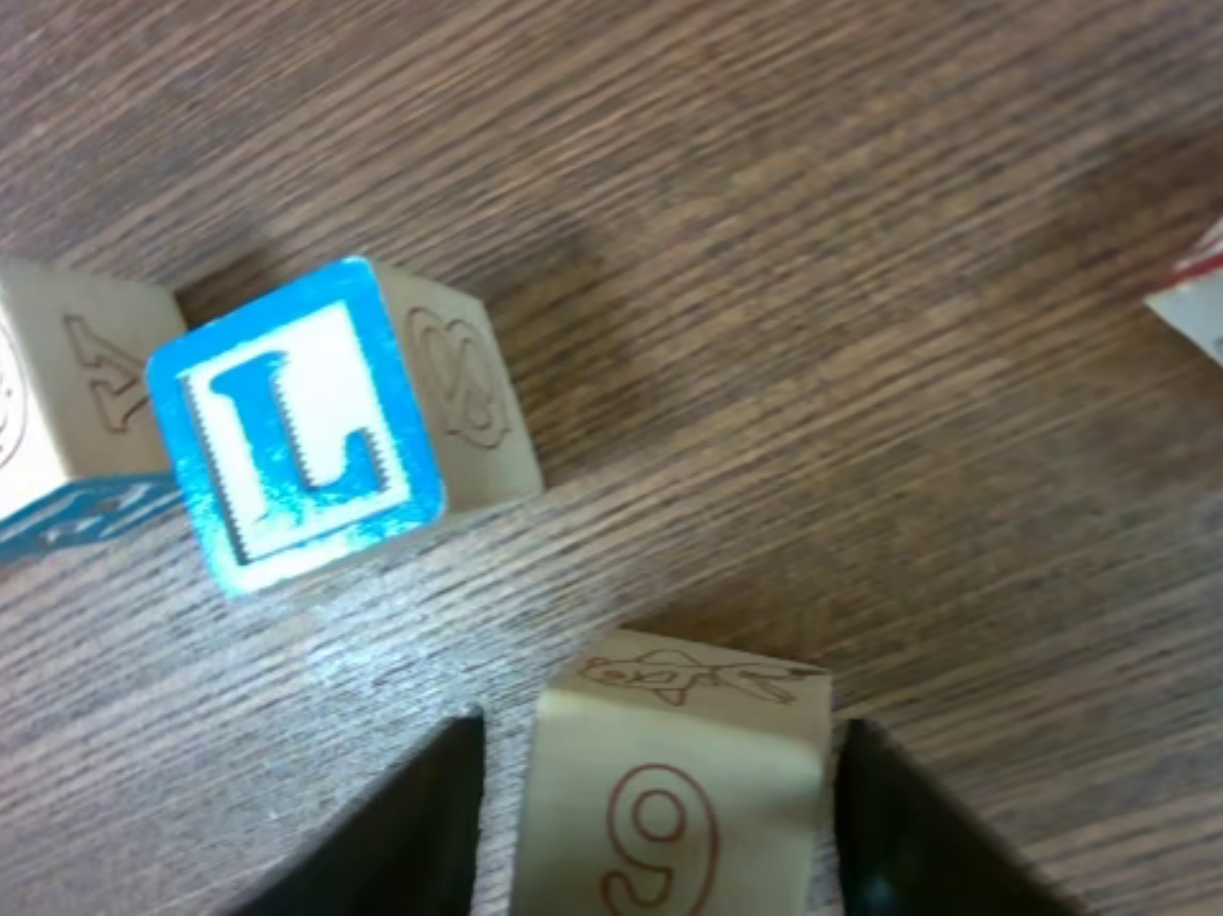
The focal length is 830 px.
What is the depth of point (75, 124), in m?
0.132
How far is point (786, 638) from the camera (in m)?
0.111
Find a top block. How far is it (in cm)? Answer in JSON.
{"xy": [346, 433], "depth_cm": 9.0}
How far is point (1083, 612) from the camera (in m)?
0.103
